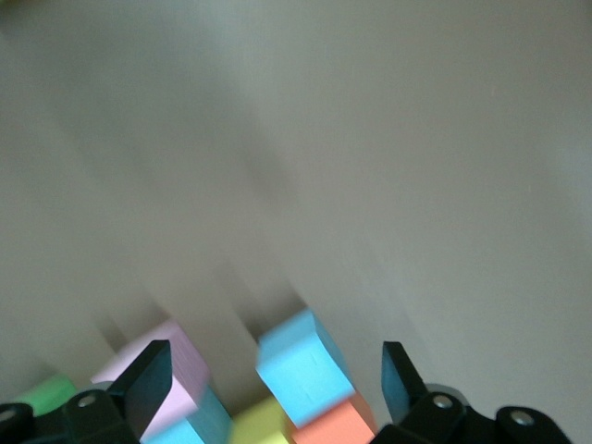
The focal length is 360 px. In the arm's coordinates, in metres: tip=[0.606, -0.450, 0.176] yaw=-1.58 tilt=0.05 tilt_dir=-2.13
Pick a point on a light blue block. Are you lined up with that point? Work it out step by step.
Light blue block: at (208, 425)
Going straight down, the gripper lands at: (279, 269)
Offset right in the picture ≈ -0.068 m
Offset up in the picture ≈ -0.135 m
Picture right, in the arm's axes = (cos(yaw), sin(yaw)) = (cos(-1.58), sin(-1.58)) = (-0.009, -1.000)
Picture up, in the arm's axes = (-sin(yaw), cos(yaw)) = (1.000, -0.009)
Move = offset right * picture right + offset up * picture up = -0.068 * (-0.009, -1.000) + (-0.135) * (1.000, -0.009) = (-0.134, 0.069) m
Goal = tip + move = (0.606, -0.450) + (-0.134, 0.069) = (0.472, -0.381) m
Length of the move = sqrt((-0.134)^2 + 0.069^2) = 0.151 m
Lined up (within 0.02 m)? 0.151 >= 0.02, so no
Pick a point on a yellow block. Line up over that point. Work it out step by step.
Yellow block: at (260, 425)
Going straight down, the gripper lands at: (279, 269)
Offset right in the picture ≈ -0.022 m
Offset up in the picture ≈ -0.143 m
Picture right, in the arm's axes = (cos(yaw), sin(yaw)) = (cos(-1.58), sin(-1.58)) = (-0.009, -1.000)
Picture up, in the arm's axes = (-sin(yaw), cos(yaw)) = (1.000, -0.009)
Move = offset right * picture right + offset up * picture up = -0.022 * (-0.009, -1.000) + (-0.143) * (1.000, -0.009) = (-0.143, 0.023) m
Goal = tip + move = (0.606, -0.450) + (-0.143, 0.023) = (0.463, -0.427) m
Length of the move = sqrt((-0.143)^2 + 0.023^2) = 0.145 m
Lined up before moving (within 0.02 m)? 0.145 >= 0.02, so no
